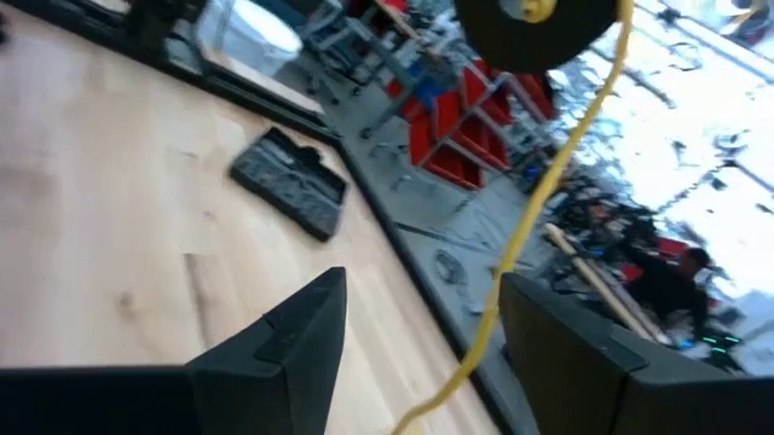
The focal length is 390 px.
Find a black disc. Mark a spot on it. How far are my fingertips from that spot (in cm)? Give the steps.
Where the fingertips would meet: pixel (427, 286), depth: about 10.9 cm
Black disc: pixel (523, 47), depth: about 16.1 cm
Forward = object depth - fingertip depth = 16.1 - 10.9 = 5.2 cm
Right of the fingertips: about 4.5 cm
Down from the fingertips: about -9.0 cm
Total distance = sqrt(forward^2 + right^2 + down^2) = sqrt(5.2^2 + 4.5^2 + (-9.0)^2) = 11.3 cm
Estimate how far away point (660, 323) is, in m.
2.464
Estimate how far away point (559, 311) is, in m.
0.080
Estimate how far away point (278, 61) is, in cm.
170.0
